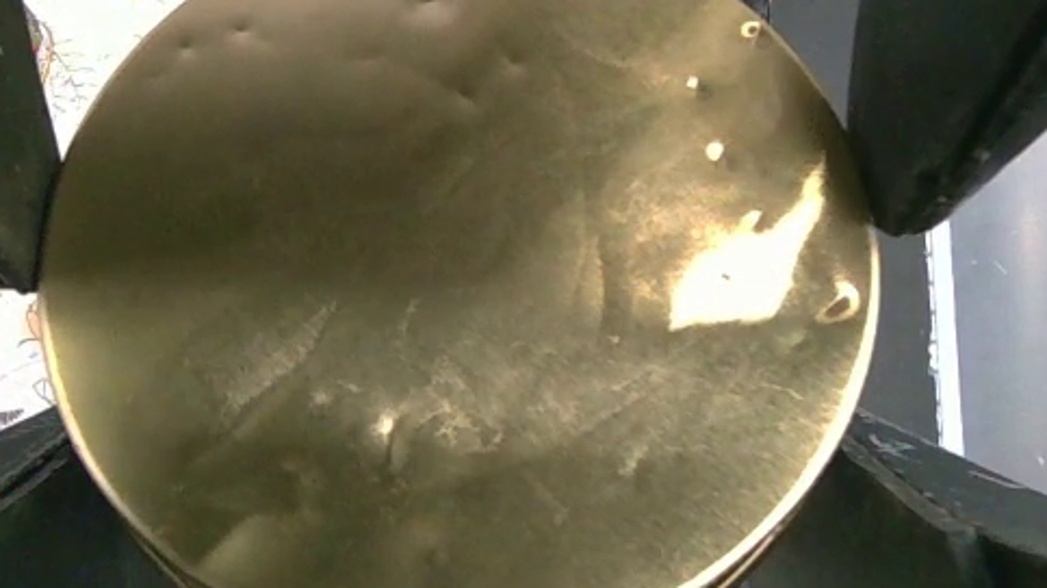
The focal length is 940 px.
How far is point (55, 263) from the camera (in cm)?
9.0
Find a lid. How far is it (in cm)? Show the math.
Pixel: (458, 248)
Opposite edges: (139, 536), (785, 45)
Size in pixels = √((785 − 139)² + (536 − 45)²) = 811 px
Actual size ≈ 7.9 cm
Depth = focal length × actual size / size in pixels = 940 × 7.9 / 811 = 9.2 cm
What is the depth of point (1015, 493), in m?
0.087
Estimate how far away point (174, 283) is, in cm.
8.9
